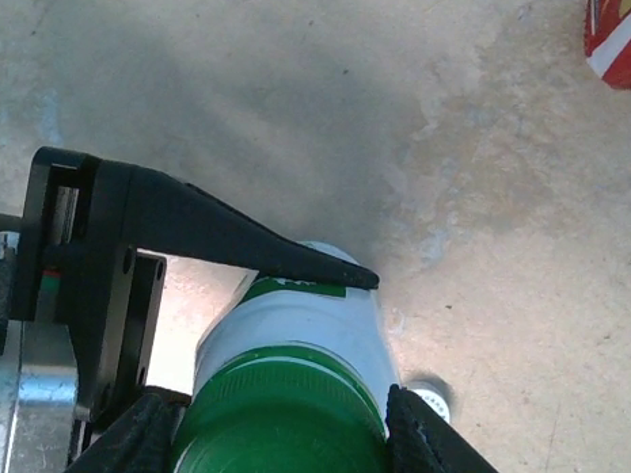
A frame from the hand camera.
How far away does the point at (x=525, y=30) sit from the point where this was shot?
about 28.8 cm
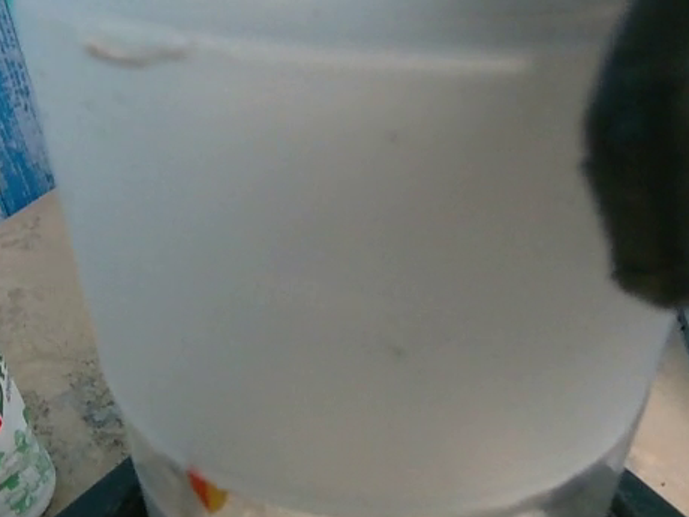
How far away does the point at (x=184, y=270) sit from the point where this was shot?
about 4.8 cm
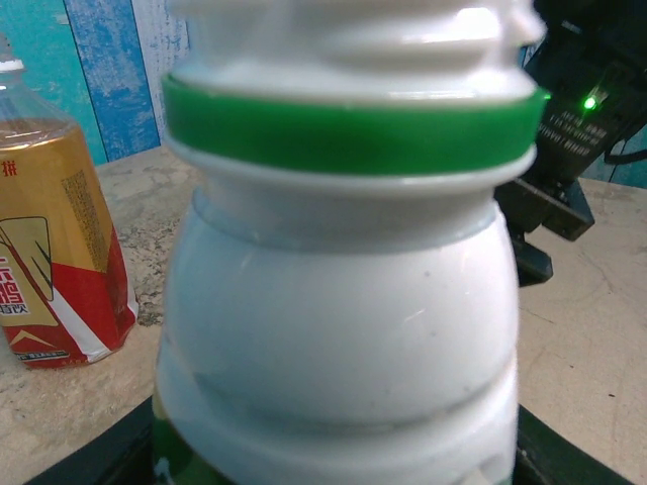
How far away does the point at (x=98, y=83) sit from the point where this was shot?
about 53.8 cm
